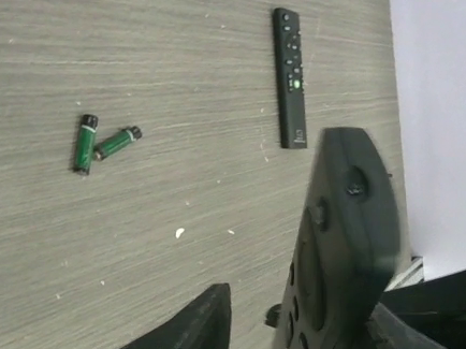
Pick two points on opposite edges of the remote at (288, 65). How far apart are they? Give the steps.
Physical span ≈ 15.1 cm
Edge pixels: (285, 8), (293, 148)
Span in pixels = sqrt((293 - 285)^2 + (148 - 8)^2) = 140 px
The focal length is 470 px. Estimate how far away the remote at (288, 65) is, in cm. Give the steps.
Distance = focal length * physical span / span in pixels = 470 * 15.1 / 140 = 50.7 cm
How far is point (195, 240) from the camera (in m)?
0.424
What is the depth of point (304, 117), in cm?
54.0
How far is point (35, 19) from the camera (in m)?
0.303
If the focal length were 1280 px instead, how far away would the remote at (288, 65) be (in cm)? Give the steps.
Distance = focal length * physical span / span in pixels = 1280 * 15.1 / 140 = 138.1 cm
